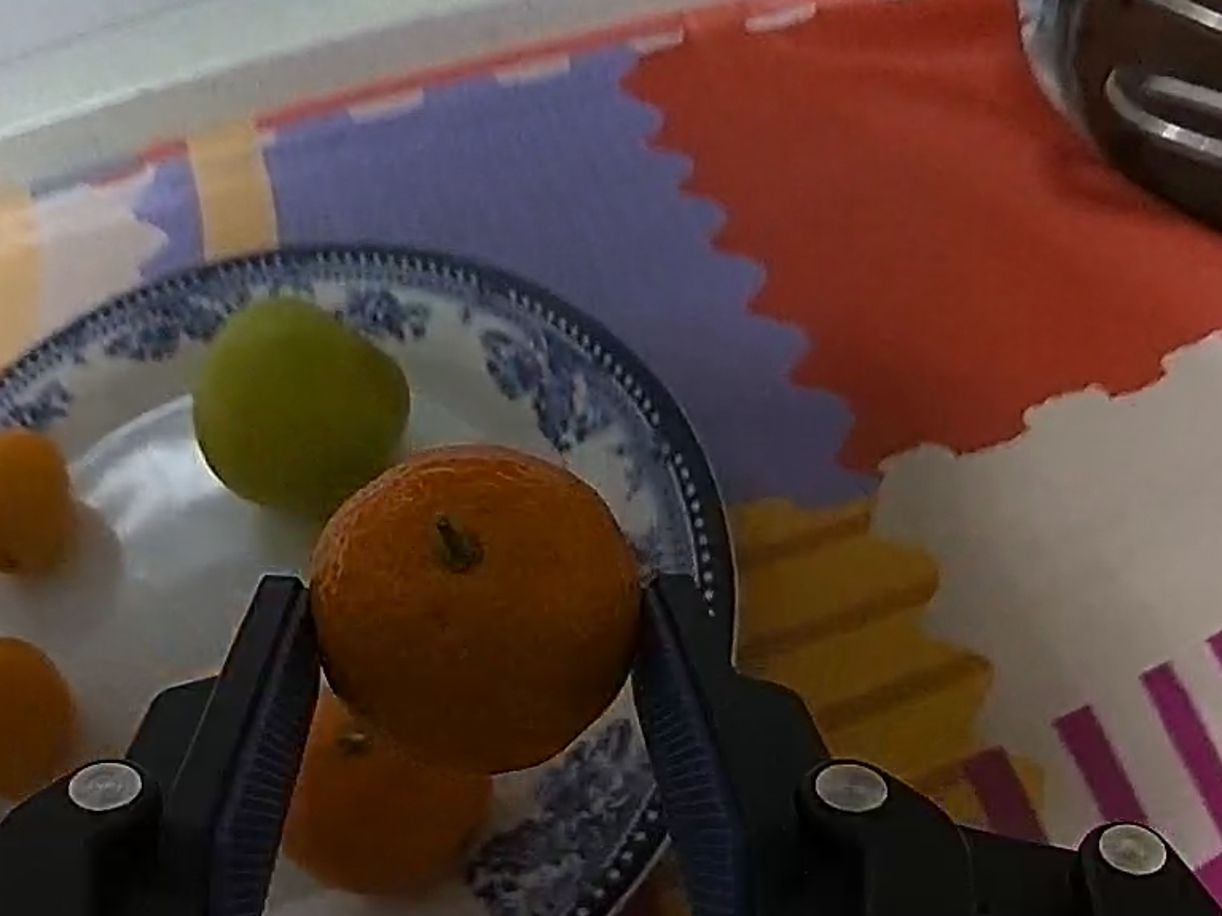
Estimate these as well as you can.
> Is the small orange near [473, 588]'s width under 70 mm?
Yep.
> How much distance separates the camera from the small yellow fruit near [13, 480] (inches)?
Around 8.7 in.
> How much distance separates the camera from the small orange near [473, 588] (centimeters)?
Around 10.2 cm.
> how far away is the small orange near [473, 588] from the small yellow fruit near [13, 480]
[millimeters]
Around 165 mm.
